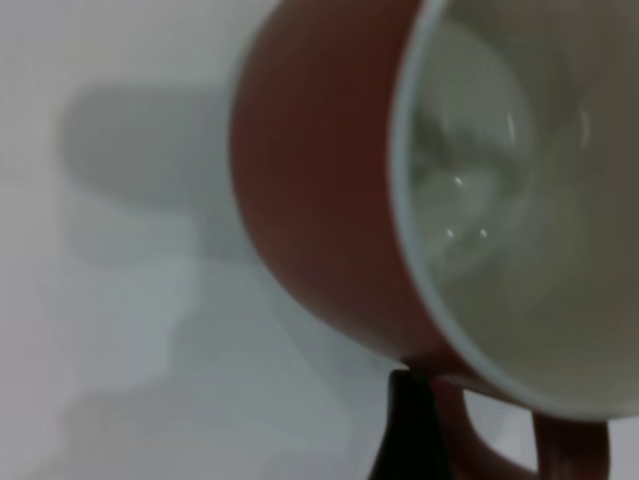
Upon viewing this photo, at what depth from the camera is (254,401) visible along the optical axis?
0.169 m

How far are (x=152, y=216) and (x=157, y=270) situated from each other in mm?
14

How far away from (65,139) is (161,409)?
2.85 inches

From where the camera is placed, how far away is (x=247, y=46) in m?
0.155

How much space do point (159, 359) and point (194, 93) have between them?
6.8 centimetres

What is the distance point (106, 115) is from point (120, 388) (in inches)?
2.69

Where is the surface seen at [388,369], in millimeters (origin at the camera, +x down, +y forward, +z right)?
(38, 187, 23)

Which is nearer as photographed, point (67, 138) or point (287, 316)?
point (67, 138)

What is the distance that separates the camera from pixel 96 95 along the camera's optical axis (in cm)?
14.4

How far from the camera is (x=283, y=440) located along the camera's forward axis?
0.571ft

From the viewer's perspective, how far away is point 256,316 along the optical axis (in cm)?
16.5

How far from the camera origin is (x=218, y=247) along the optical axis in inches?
6.26

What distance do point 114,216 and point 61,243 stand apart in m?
0.014

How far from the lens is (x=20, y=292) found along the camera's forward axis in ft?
0.474

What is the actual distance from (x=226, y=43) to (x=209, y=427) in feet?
0.331

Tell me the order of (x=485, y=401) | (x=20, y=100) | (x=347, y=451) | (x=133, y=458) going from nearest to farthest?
(x=20, y=100) → (x=133, y=458) → (x=347, y=451) → (x=485, y=401)

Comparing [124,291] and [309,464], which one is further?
[309,464]

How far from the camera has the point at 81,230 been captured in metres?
0.147

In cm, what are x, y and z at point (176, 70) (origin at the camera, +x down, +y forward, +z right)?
(-4.2, 14.9, -3.3)

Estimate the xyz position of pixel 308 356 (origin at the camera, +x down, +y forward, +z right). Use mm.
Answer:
(32, 173, -2)

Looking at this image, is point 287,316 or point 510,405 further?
point 510,405

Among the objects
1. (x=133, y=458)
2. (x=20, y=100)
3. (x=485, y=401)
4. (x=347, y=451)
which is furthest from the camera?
(x=485, y=401)

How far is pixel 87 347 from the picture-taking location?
0.498ft
